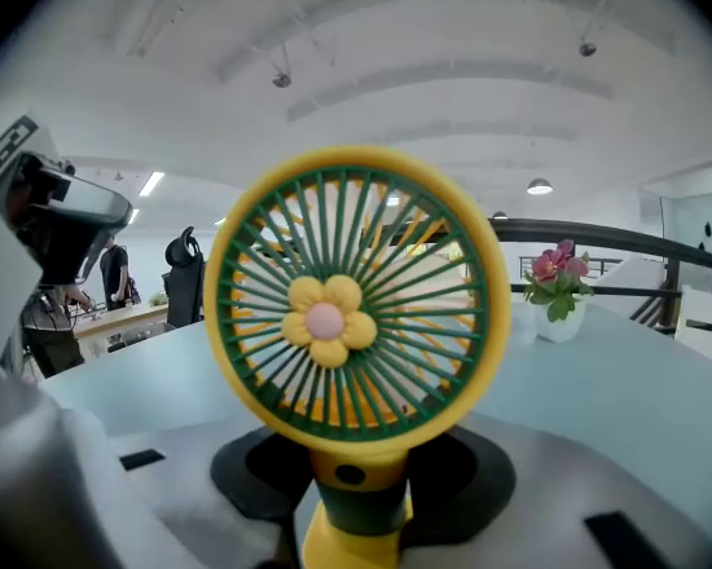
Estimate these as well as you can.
> What's the distance to point column 461, row 129 from the camera position (m)?
Roughly 3.19 meters.
> Check if point column 527, row 221 is closer to camera than point column 185, row 323. Yes or no?
Yes.
> What is the depth value of point column 237, row 157 (m)?
Roughly 2.48 meters.
> Looking at this photo, what's the depth of point column 536, row 338 (m)?
Roughly 0.25 meters.
> What is the direct line distance between point column 238, row 159 and point column 527, row 221 (m)?
Roughly 3.50 meters.
> Estimate, in the real 3D scene, the distance from point column 185, row 323 to point column 536, row 338. (Unit: m)
Roughly 1.25 meters.
> How much extra depth does point column 395, row 131 have over point column 238, row 159 (m)?
Roughly 0.99 meters.
> In the actual world, point column 461, row 129 is how far from point column 395, row 131 (m)?
Roughly 1.36 meters.
